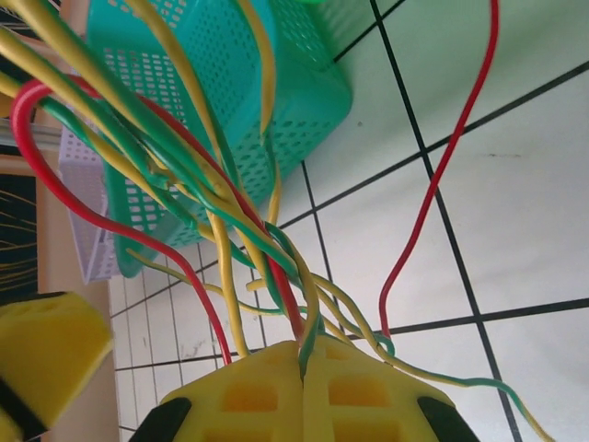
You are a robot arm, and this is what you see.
### Would you say the surface at column 192, row 311 or the surface at column 562, row 113 is farther from the camera?
Options: the surface at column 562, row 113 | the surface at column 192, row 311
the surface at column 192, row 311

### Looking at this photo, what's the depth of the surface at column 442, row 118?
Options: 464 millimeters | 212 millimeters | 44 millimeters | 96 millimeters
212 millimeters

### I'd like the distance from the camera to the surface at column 568, row 198.
Options: 166 millimeters | 101 millimeters
166 millimeters

### How far is the surface at column 445, row 110 from where the picture was taken?
Options: 210 millimeters | 46 millimeters | 98 millimeters
210 millimeters

### Calculate the distance from the surface at column 568, row 198 to the surface at column 149, row 45.
Options: 159 millimeters | 275 millimeters | 92 millimeters | 476 millimeters
476 millimeters

### Which of the surface at column 421, row 67 and the surface at column 149, row 45 is the camera farther from?
Options: the surface at column 149, row 45 | the surface at column 421, row 67
the surface at column 149, row 45

### Tell me the distance between the surface at column 445, row 110 and the surface at column 442, row 118. (in mm) No need to be exact.
5 millimeters

